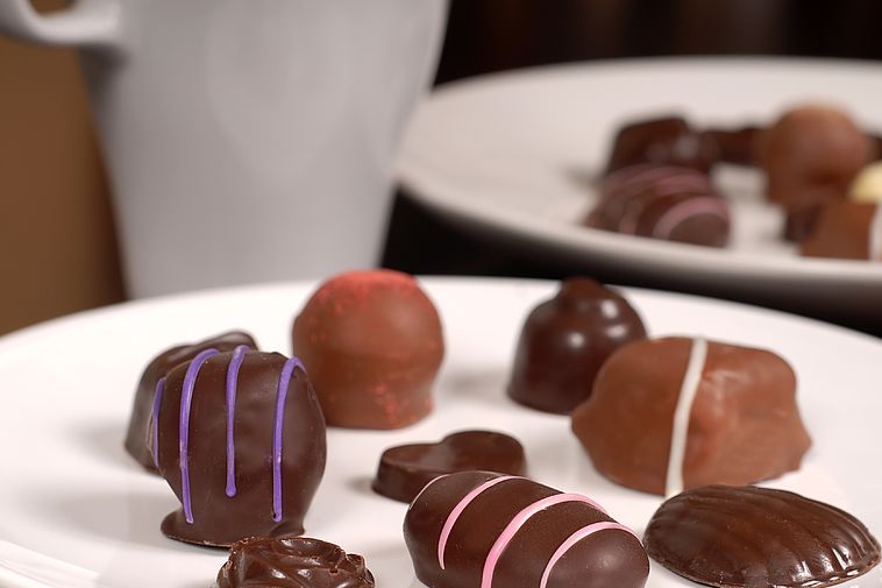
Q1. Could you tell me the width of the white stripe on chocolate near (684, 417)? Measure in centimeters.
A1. Around 0.3 cm across.

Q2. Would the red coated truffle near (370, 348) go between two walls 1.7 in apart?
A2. Yes.

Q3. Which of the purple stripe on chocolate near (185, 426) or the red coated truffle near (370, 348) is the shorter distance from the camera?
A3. The purple stripe on chocolate is closer to the camera.

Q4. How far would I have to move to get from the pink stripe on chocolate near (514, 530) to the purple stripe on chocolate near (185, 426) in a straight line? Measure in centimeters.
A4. Around 5.6 cm, point to point.

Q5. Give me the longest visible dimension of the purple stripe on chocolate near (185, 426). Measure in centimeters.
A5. It's about 2.6 cm long.

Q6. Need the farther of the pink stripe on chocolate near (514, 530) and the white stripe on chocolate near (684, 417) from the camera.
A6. The white stripe on chocolate, it's more distant.

